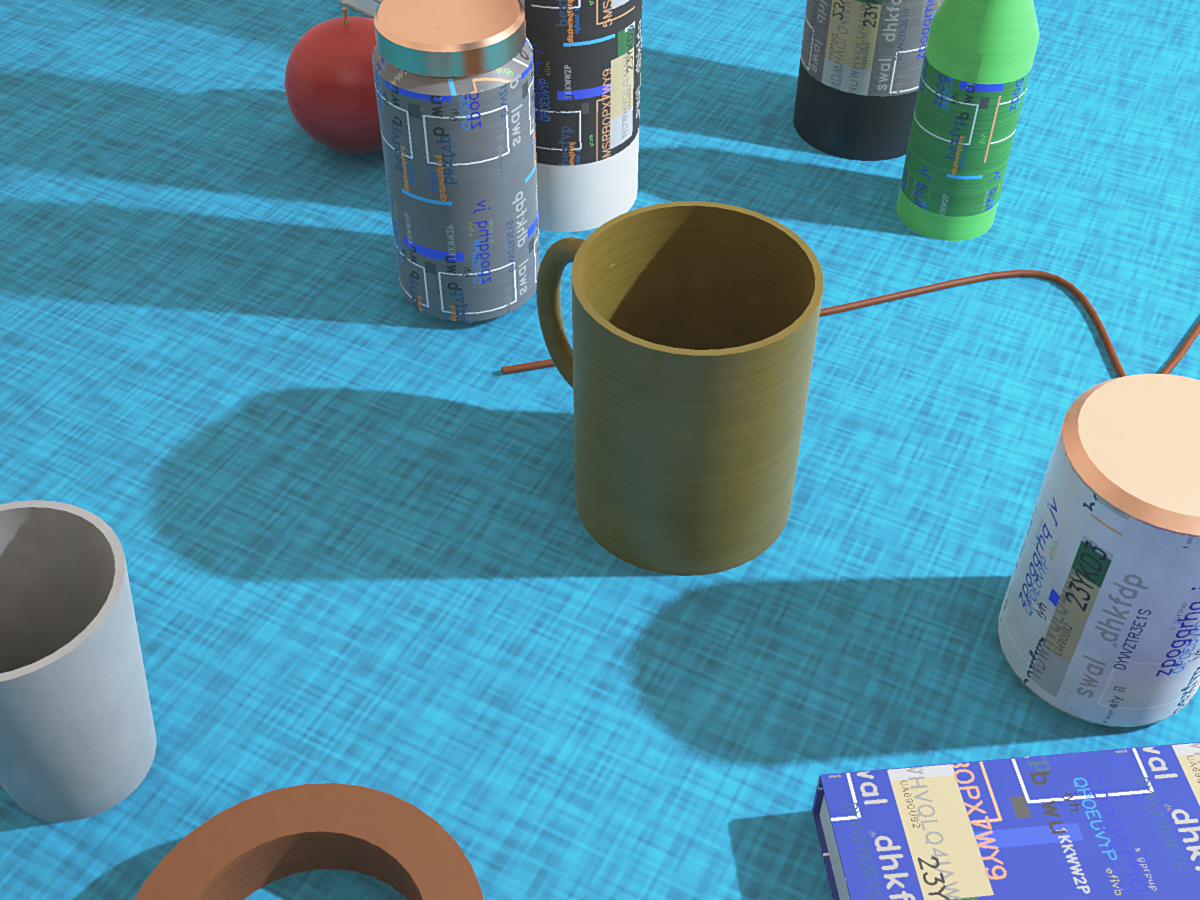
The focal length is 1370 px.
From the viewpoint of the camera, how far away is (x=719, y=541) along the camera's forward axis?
53.2cm

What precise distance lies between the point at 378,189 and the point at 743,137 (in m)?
0.206

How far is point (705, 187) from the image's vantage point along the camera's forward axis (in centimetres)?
73.7

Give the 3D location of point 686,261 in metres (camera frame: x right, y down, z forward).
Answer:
(0.034, -0.075, 0.544)

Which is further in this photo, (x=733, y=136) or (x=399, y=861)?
(x=733, y=136)

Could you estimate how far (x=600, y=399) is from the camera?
499mm

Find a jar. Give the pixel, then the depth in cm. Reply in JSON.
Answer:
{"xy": [459, 153], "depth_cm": 58.2}

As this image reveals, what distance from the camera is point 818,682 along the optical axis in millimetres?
508

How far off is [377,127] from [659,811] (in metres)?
0.413

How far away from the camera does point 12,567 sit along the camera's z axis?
455 mm

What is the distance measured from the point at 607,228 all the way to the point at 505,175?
10.2 centimetres

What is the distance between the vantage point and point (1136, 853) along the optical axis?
433 mm

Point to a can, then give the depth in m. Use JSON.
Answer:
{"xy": [1114, 558], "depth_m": 0.438}

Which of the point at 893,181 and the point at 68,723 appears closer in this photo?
the point at 68,723

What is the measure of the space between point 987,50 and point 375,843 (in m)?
0.441

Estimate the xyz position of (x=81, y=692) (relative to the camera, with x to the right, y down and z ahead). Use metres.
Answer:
(-0.158, 0.074, 0.418)

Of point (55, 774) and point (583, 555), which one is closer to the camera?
point (55, 774)

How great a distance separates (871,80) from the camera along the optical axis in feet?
2.366

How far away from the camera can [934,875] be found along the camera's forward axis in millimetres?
428
